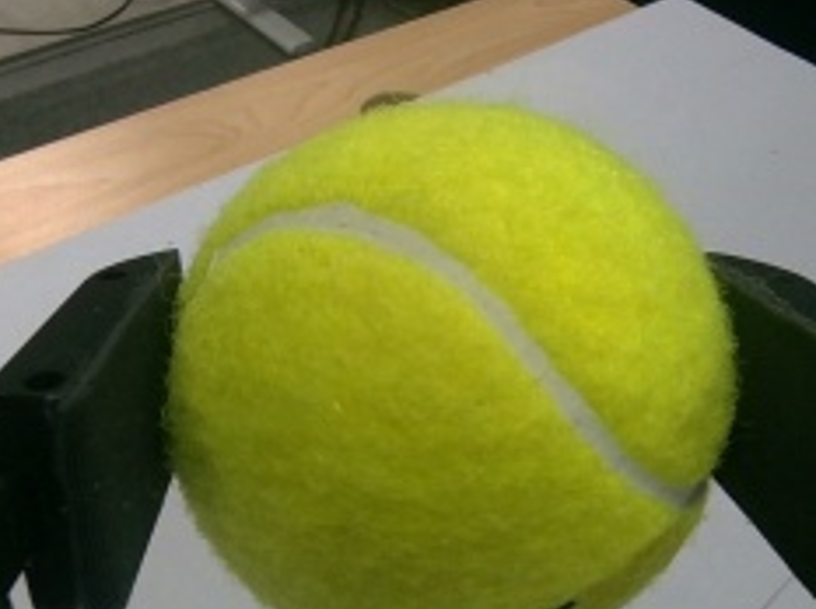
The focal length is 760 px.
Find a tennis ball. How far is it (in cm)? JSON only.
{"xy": [453, 379], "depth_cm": 7.5}
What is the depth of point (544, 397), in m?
0.076
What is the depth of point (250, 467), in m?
0.085
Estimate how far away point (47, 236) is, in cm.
37.4
